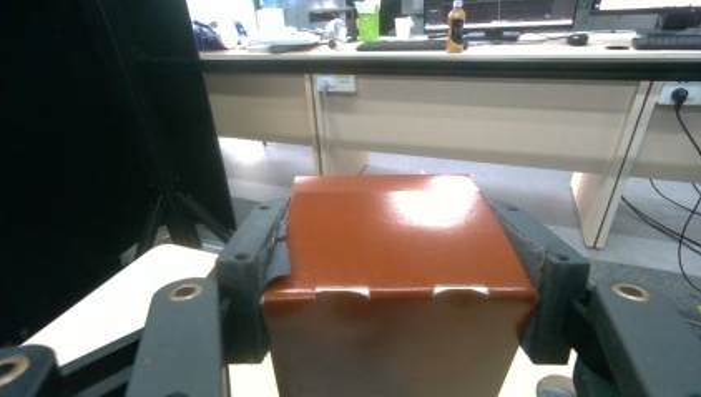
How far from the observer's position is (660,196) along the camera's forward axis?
1.699 m

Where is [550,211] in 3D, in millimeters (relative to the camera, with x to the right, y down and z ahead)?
(939, 63, 1690)

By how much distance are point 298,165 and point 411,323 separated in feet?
7.220

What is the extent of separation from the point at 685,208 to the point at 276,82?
6.247ft

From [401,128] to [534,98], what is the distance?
491mm

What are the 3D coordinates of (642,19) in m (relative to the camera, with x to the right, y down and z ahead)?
(1.111, -0.684, 1.370)

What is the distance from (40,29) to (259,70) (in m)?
0.603

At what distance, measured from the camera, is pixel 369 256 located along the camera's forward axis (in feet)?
0.273

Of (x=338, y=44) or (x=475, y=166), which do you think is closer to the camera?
(x=338, y=44)

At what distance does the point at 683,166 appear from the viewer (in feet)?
3.853

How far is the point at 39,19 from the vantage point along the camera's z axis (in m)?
0.984

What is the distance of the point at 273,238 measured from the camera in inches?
3.41

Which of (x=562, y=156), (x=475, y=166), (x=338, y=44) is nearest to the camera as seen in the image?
(x=562, y=156)

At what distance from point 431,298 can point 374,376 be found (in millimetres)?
28

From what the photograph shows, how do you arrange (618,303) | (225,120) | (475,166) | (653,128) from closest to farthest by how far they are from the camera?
(618,303) → (653,128) → (225,120) → (475,166)

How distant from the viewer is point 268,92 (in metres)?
1.597

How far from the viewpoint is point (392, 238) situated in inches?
3.47

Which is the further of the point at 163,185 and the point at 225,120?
the point at 225,120

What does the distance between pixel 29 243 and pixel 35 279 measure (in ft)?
0.419

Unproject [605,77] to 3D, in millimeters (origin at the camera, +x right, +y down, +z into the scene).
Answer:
(536, -255, 754)

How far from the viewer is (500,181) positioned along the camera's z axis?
1962 mm

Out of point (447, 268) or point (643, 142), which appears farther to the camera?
point (643, 142)

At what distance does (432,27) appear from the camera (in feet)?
5.255
